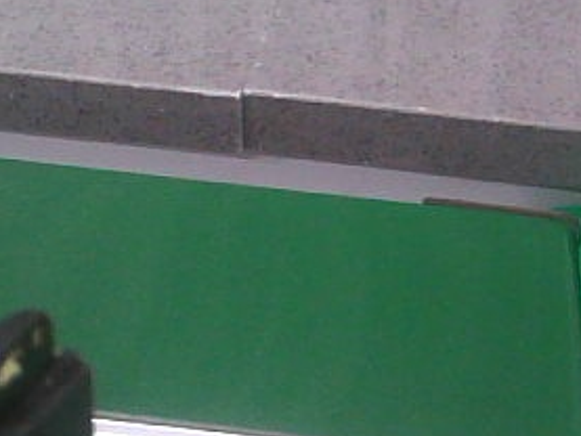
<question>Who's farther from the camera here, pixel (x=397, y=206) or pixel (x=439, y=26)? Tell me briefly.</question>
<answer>I think pixel (x=439, y=26).</answer>
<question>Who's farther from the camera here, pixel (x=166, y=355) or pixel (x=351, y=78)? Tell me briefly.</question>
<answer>I think pixel (x=351, y=78).</answer>
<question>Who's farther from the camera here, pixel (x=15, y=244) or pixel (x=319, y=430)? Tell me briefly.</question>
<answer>I think pixel (x=15, y=244).</answer>
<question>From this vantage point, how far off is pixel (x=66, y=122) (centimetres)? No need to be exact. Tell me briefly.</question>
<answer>Roughly 58 cm.</answer>
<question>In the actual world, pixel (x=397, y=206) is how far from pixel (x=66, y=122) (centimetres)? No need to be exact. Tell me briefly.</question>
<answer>Somewhere around 19 cm.</answer>
